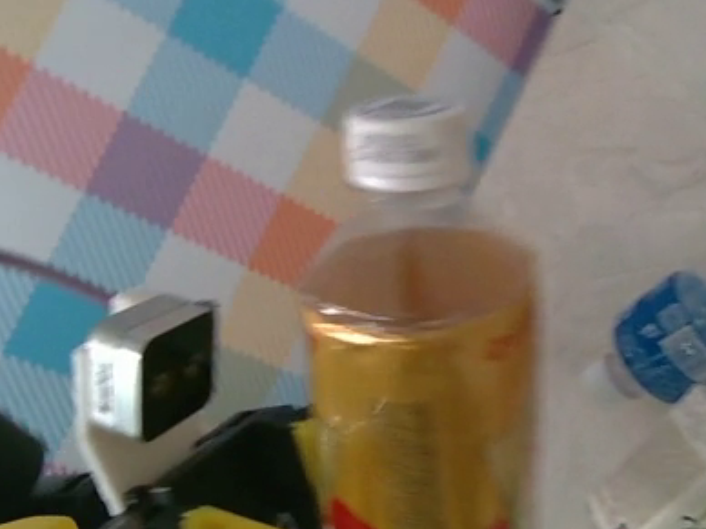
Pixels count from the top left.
From where the camera is, is the spot at 681,11 the more distant one compared to the spot at 597,457? (yes/no) Answer: yes
What's the depth of the spot at 517,260 in this frame? Use a full sentence. Answer: The distance from the camera to the spot at 517,260 is 0.183 metres.
How far does the spot at 383,144 lie from the point of view of this shot? Tell me briefly. Answer: The spot at 383,144 sits 0.168 metres from the camera.
I'd like the distance from the camera to the spot at 273,459. Use a full sentence. Answer: Judging by eye, the spot at 273,459 is 0.305 metres from the camera.
Estimate the distance that separates the spot at 339,13 and the spot at 273,459. Use a full sentence. Answer: The 3D distance between the spot at 339,13 and the spot at 273,459 comes to 0.585 metres.
So how far is the spot at 597,457 from the spot at 681,11? Use a full sentence. Answer: A straight line from the spot at 597,457 to the spot at 681,11 would be 0.376 metres long.
What depth would a depth sensor at the camera report for the spot at 339,13? Use a full sentence. Answer: Along the camera's viewing axis, the spot at 339,13 is 0.773 metres out.
the depth at the spot at 30,295? Use a full sentence. Answer: The camera sees the spot at 30,295 at a depth of 0.713 metres.
